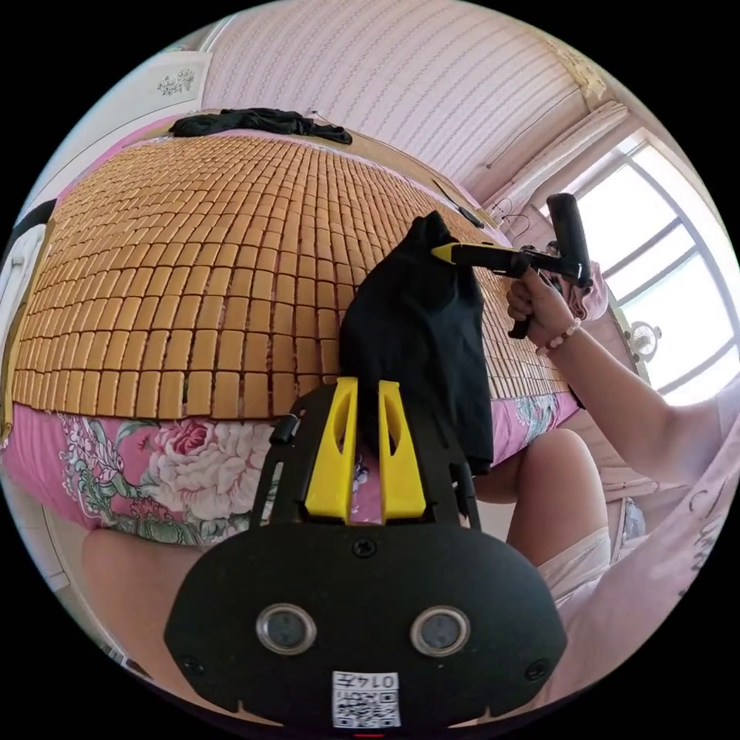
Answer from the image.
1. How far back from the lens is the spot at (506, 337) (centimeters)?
40 centimeters
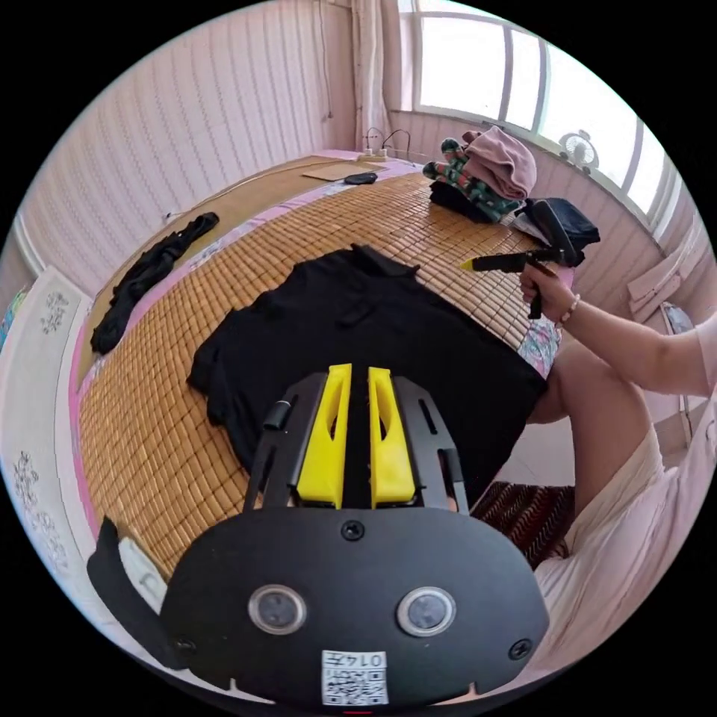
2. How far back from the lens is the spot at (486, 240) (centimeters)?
48 centimeters
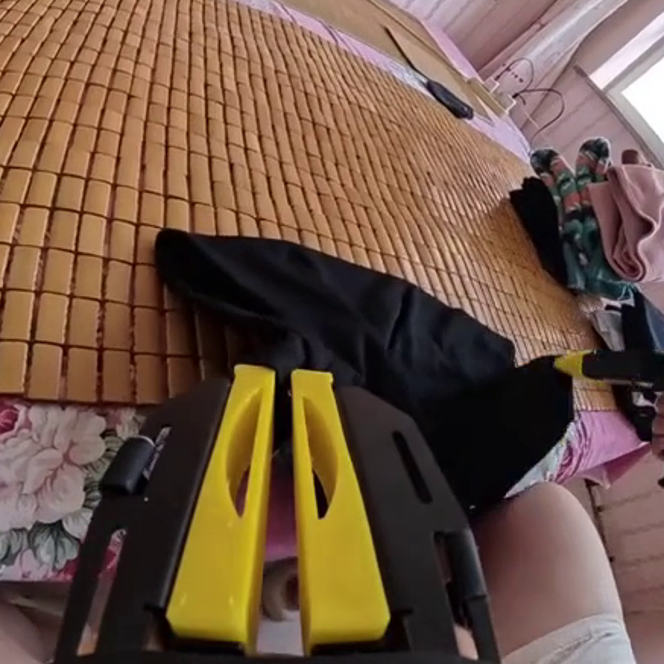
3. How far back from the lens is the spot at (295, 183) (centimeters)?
46 centimeters
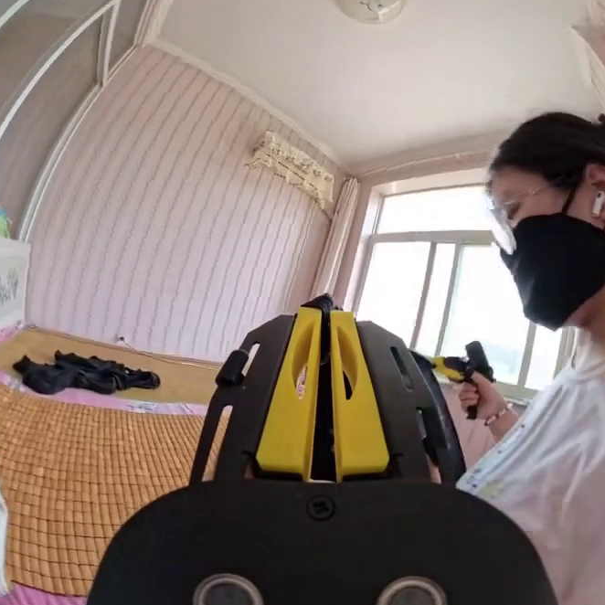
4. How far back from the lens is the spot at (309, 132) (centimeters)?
252 centimeters
